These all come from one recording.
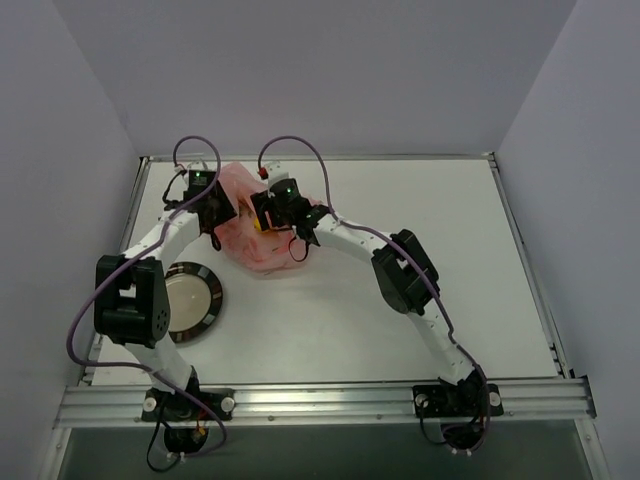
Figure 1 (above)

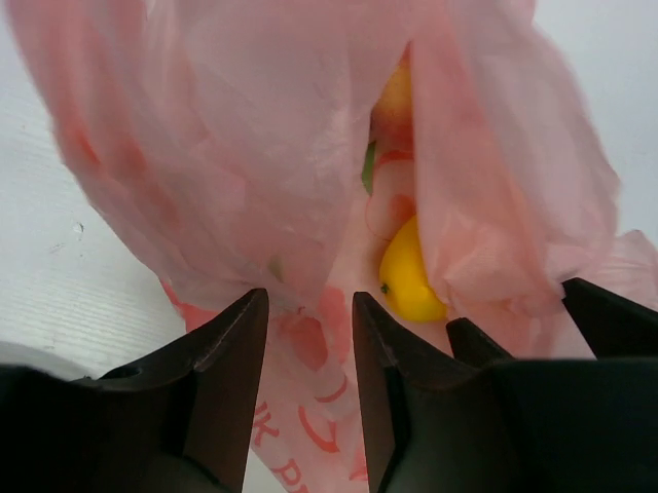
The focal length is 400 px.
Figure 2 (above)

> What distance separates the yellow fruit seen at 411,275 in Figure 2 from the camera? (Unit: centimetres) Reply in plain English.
About 21.3 cm from the camera.
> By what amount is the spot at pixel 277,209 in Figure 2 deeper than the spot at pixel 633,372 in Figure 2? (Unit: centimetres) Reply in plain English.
Looks like 14.6 cm.
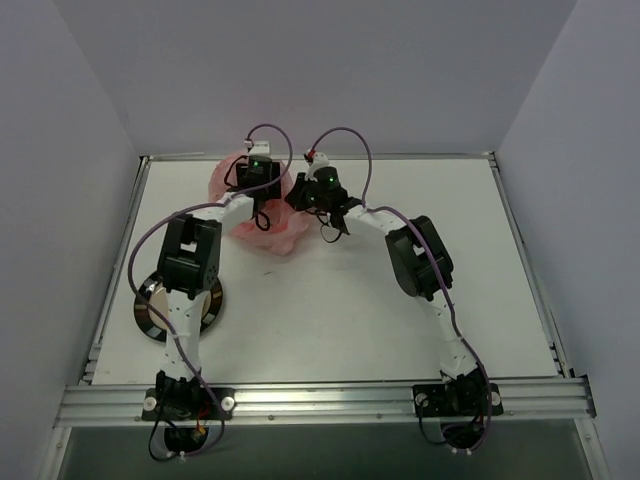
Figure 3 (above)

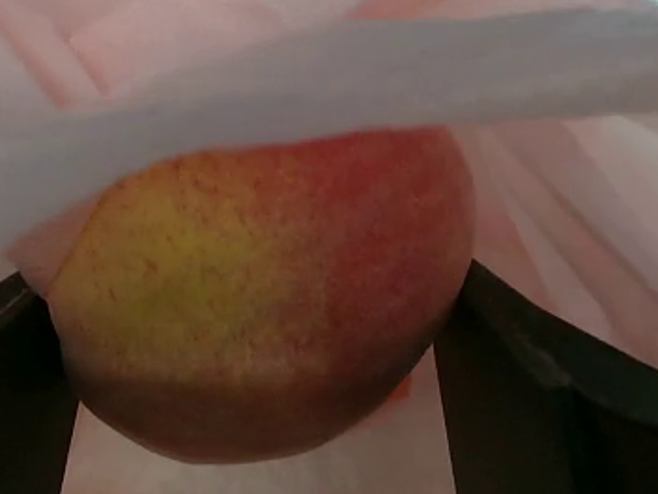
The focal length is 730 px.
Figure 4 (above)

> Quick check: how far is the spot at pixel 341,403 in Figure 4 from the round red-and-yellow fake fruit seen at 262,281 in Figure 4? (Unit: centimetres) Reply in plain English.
Roughly 2.1 cm in a straight line.
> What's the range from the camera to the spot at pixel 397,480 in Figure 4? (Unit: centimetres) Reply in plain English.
Maybe 18.0 cm.
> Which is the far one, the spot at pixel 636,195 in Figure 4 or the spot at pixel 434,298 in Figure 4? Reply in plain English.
I'd go with the spot at pixel 636,195 in Figure 4.
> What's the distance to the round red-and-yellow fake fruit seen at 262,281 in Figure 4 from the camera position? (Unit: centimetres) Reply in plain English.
9.1 cm.
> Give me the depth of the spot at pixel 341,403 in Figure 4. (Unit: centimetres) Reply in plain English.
Looks like 9.9 cm.
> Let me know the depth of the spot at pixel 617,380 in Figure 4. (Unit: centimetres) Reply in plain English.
The camera is 8.4 cm from the spot at pixel 617,380 in Figure 4.
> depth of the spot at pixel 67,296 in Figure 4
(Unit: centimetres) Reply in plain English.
About 9.8 cm.
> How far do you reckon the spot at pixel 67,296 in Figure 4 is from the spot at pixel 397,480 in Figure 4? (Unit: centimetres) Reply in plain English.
Straight line: 10.8 cm.
